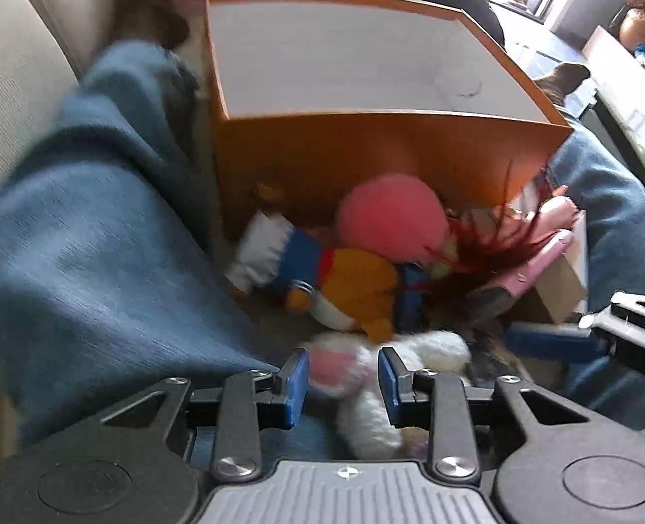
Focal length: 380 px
Which is nearer to us in this shot, the spot at pixel x=564, y=46 or the spot at pixel x=602, y=295?
1: the spot at pixel x=564, y=46 2: the spot at pixel x=602, y=295
=> 2
Which is nearer to us in this shot, the spot at pixel x=227, y=312 or the spot at pixel x=557, y=11?
1: the spot at pixel x=227, y=312 2: the spot at pixel x=557, y=11
=> 1
Which is nearer to us in this shot, the spot at pixel x=477, y=341 or the spot at pixel x=61, y=192?
1: the spot at pixel x=477, y=341 2: the spot at pixel x=61, y=192
=> 2
What's the range from the camera to the spot at pixel x=198, y=408?
1: 90 millimetres 2: 43 millimetres
=> 1
